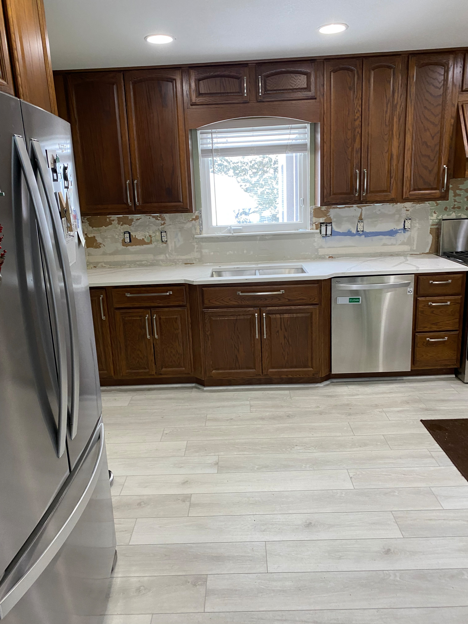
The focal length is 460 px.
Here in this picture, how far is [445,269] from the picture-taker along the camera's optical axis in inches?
133

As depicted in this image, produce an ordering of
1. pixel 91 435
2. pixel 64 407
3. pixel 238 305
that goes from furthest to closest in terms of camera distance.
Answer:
pixel 238 305 → pixel 91 435 → pixel 64 407

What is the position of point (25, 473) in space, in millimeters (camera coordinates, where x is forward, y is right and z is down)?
(1099, -496, 385)

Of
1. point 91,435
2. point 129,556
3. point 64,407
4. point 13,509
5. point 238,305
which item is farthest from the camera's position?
point 238,305

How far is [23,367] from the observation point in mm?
1110

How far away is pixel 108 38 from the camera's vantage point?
2842 millimetres

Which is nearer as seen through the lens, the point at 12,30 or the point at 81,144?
the point at 12,30

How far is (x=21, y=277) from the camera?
3.66 feet

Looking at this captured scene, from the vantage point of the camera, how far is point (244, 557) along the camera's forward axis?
1.91m

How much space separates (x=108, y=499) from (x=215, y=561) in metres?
0.51

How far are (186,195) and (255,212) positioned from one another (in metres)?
0.67

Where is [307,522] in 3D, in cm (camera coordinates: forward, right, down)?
(210, 34, 96)

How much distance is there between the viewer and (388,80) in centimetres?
342

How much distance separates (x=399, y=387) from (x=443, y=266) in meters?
0.96

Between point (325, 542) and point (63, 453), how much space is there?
1.24 meters

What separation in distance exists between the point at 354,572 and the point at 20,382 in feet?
4.85

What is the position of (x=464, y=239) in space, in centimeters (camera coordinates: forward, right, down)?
(390, 194, -61)

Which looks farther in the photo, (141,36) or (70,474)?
(141,36)

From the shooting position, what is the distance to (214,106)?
3.49 m

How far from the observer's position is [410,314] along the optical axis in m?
3.47

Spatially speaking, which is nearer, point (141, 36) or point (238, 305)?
point (141, 36)

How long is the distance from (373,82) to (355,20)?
2.44 feet

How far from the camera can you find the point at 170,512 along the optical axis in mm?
2213
